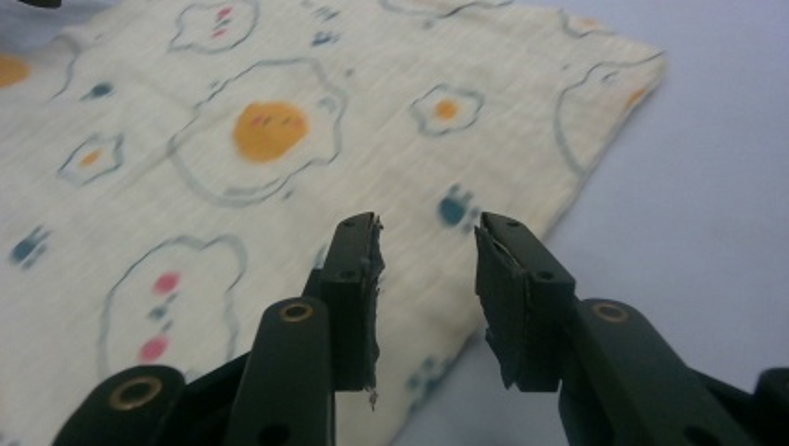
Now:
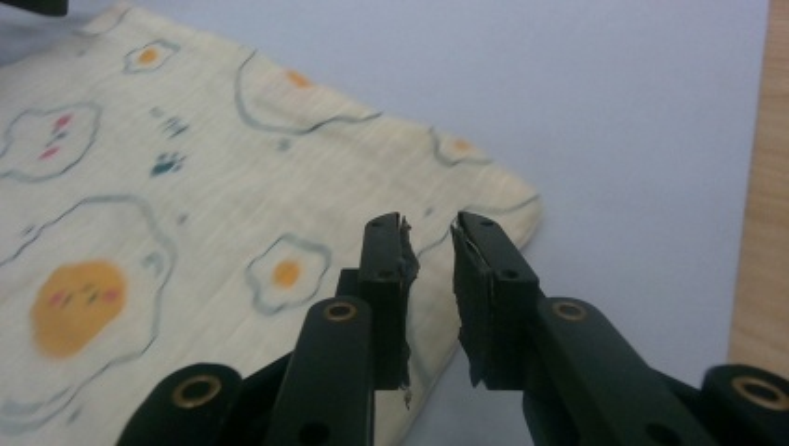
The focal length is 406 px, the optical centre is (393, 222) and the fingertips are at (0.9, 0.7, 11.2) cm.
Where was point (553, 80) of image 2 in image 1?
out of view
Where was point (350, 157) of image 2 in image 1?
[489, 32]
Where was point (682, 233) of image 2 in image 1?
out of view
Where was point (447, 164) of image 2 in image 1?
[576, 36]
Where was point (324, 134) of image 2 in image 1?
[464, 16]
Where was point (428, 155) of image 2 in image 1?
[559, 29]
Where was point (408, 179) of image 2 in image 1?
[542, 47]
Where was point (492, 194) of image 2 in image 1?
[621, 53]
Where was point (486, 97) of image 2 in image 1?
out of view
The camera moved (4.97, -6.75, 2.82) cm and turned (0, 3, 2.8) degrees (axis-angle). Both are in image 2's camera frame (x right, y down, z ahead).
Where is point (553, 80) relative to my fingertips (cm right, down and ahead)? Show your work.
In image 1: out of view, so can't triangulate
Depth ≈ 18.1 cm
Right of the camera = (x - centre x) · depth / focal length = (553 - 393) · 18.1 / 406 = 7.1 cm
Down from the camera = (y - centre y) · depth / focal length = (80 - 222) · 18.1 / 406 = -6.3 cm
Offset = (right, down, depth) - fingertips = (7.1, -6.3, 18.1) - (0.9, 0.7, 11.2) = (6.2, -7.0, 6.9) cm
Between the fingers? no
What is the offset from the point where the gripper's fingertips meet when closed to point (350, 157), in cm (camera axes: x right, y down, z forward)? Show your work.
In image 1: (489, 32)
Lens distortion: small
Corrected for the turn = (489, 32) rotated by (0, -3, -2.8) degrees = (458, 30)
Parallax in y = 30 - 157 = -127 px
Pixels from centre = 30 - 222 = -192 px
Depth = (focal length · move down - pixels from centre · move ahead) / parallax = (406 · (-6.75) - (-192) · 2.82) / (-127) = (-2740.5 - (-541.44)) / (-127) = -2199.06 / (-127) = 17.3 cm
Right of the camera = (x - centre x) · depth / focal length = (350 - 393) · 17.3 / 406 = -1.8 cm
Down from the camera = (y - centre y) · depth / focal length = (157 - 222) · 17.3 / 406 = -2.8 cm
Offset = (right, down, depth) - fingertips = (-1.8, -2.8, 17.3) - (0.9, 0.7, 11.2) = (-2.7, -3.5, 6.1) cm
Between the fingers? no
